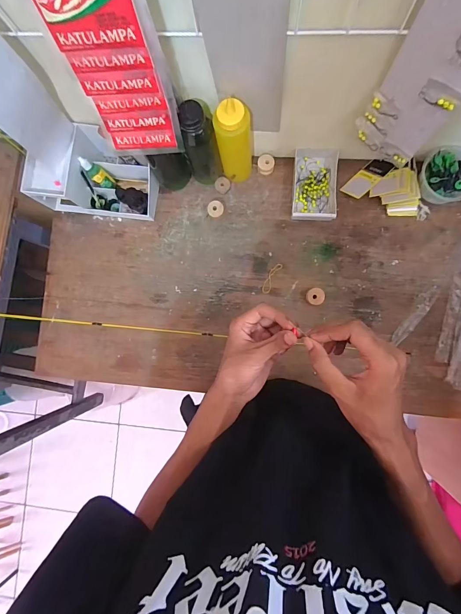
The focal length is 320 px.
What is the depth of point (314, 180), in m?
0.622
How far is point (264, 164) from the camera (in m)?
0.640
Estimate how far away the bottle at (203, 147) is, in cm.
58.0
